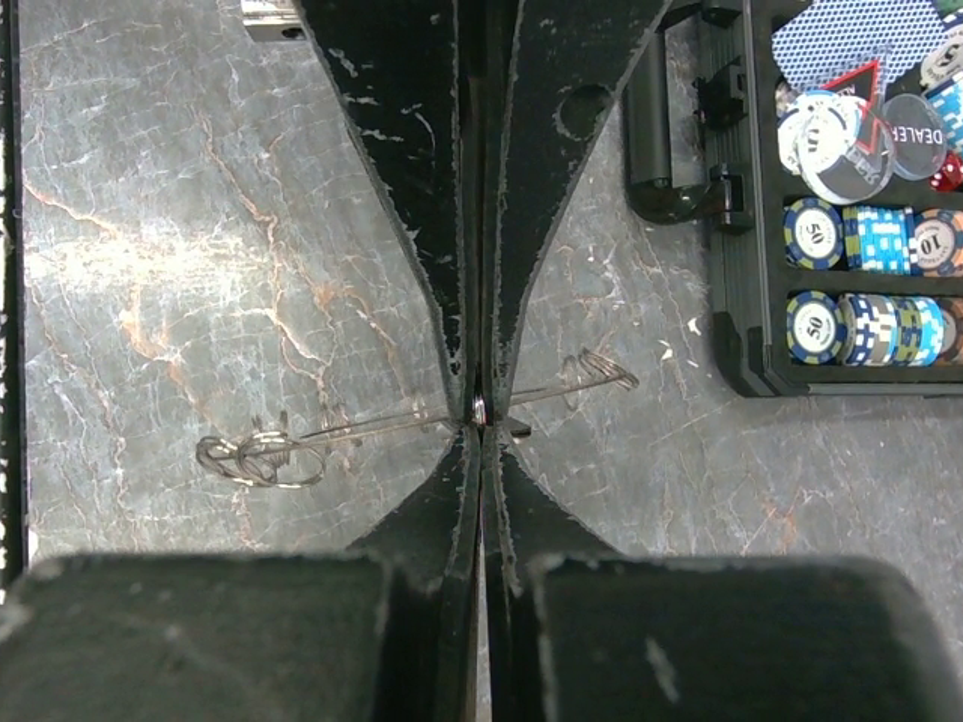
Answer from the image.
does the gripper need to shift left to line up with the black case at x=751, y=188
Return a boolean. False
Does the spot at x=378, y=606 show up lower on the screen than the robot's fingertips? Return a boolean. True.
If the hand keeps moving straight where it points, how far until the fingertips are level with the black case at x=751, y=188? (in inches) 8.2 inches.
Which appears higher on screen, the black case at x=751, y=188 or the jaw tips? The black case at x=751, y=188.
